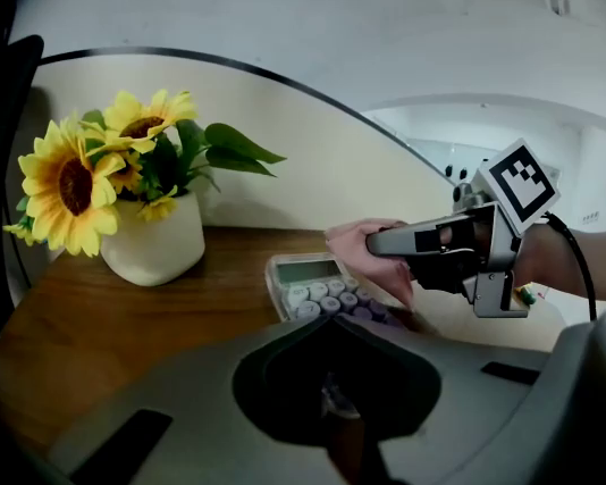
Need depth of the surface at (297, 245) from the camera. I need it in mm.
291 millimetres

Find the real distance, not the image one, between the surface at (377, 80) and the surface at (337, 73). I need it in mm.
1058 millimetres

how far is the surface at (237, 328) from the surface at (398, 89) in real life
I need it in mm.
2944 millimetres

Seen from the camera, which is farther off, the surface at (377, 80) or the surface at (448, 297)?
the surface at (377, 80)

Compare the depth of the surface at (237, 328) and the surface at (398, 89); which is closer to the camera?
the surface at (237, 328)

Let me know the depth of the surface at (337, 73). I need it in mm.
2391 millimetres

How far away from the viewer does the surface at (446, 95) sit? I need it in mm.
1135 millimetres

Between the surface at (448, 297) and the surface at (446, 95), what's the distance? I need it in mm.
2406 millimetres

